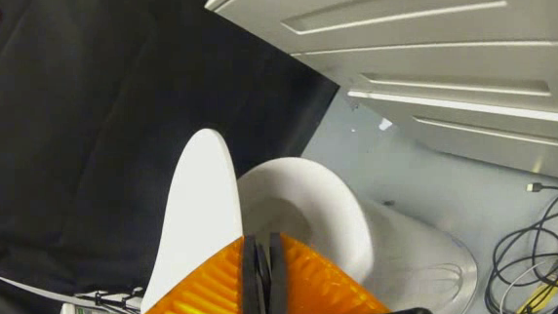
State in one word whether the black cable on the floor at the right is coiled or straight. Coiled
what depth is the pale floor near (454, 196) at about 65.5 cm
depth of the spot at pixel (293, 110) about 126.9 cm
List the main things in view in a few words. White container, white flat object, black sheet, panelled surface, cables, orange gripper fingers
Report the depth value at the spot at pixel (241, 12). about 32.3 cm
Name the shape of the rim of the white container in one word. Round
